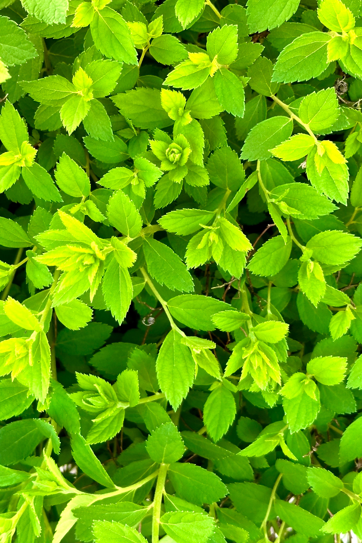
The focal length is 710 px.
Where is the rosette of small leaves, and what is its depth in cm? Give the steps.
Location: (172, 156)
Edge pixels: (165, 134), (181, 180)
Size in pixels = √((181 - 165)² + (180 - 134)²) = 49 px
Physical size ≈ 2.1 cm
Distance from the camera = focal length × physical size / size in pixels = 710 × 2.1 / 49 = 30.4 cm
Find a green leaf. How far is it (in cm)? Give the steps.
Location: (175, 368)
Edge pixels: (173, 330), (176, 408)
Size in pixels = √((176 - 173)² + (408 - 330)²) = 78 px
Physical size ≈ 3.4 cm
Distance from the camera = focal length × physical size / size in pixels = 710 × 3.4 / 78 = 30.9 cm
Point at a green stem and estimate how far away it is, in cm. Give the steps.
Location: (161, 302)
Edge pixels: (140, 267), (183, 336)
Size in pixels = √((183 - 140)² + (336 - 267)²) = 81 px
Physical size ≈ 3.6 cm
Distance from the camera = focal length × physical size / size in pixels = 710 × 3.6 / 81 = 31.6 cm
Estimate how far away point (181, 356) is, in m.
0.307
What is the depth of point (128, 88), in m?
0.320
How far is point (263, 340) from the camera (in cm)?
30.7
